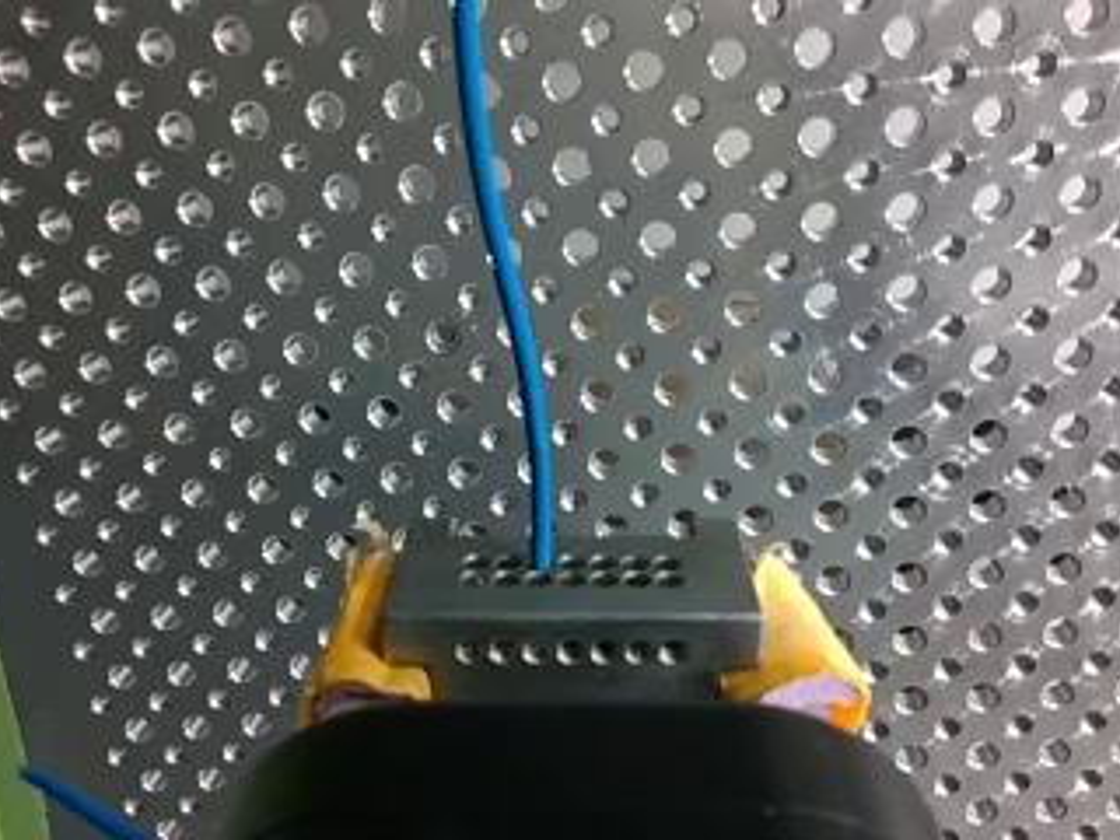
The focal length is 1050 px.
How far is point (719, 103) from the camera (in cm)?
25.4
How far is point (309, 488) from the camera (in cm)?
30.4
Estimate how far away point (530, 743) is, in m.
0.08
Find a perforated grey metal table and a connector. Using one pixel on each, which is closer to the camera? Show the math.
Perforated grey metal table: pixel (1034, 351), depth: about 26.7 cm
Connector: pixel (579, 635), depth: about 11.6 cm
Comparison: 11.6 < 26.7
Answer: connector
